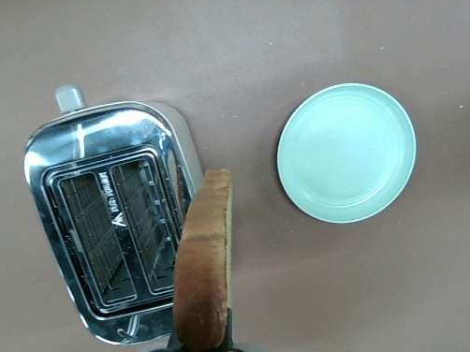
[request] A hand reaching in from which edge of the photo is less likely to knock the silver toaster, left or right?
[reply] right
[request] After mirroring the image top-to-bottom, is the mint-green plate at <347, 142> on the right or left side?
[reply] right
